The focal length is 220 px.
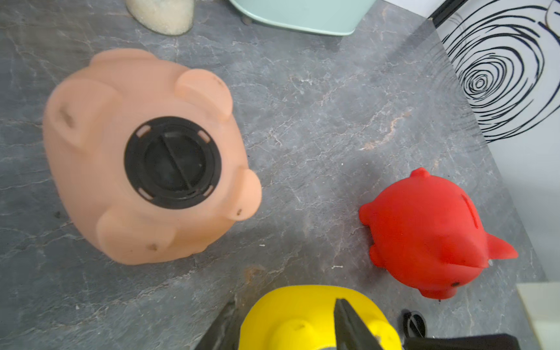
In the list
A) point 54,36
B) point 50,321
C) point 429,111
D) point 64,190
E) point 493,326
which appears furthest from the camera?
point 429,111

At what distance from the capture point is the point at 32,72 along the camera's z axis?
0.180 m

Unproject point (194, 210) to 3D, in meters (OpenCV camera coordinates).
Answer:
(-0.043, 0.017, 0.113)

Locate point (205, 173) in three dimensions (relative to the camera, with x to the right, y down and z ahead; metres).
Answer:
(-0.040, 0.000, 0.119)

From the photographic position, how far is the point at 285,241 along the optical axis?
22.4 cm

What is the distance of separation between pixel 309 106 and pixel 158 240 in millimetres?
248

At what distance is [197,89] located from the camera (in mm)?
115

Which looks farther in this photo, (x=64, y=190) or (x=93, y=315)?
(x=93, y=315)

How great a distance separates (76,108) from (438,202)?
10.84 inches

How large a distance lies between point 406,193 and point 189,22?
11.48 inches

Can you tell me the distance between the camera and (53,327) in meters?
0.140

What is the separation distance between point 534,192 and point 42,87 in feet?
2.769

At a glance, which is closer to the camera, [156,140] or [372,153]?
[156,140]

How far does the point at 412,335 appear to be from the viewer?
251 mm

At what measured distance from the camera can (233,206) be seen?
0.118 meters

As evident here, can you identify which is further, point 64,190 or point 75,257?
point 75,257

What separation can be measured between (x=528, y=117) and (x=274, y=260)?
2.208 feet

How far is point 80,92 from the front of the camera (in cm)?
9.1

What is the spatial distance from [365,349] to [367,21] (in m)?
0.522

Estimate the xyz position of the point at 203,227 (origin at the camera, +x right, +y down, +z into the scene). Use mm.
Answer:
(-40, 26, 115)

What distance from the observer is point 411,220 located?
21.7cm

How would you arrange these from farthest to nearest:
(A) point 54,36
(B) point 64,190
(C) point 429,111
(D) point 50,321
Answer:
(C) point 429,111 → (A) point 54,36 → (D) point 50,321 → (B) point 64,190

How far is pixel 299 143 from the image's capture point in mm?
271
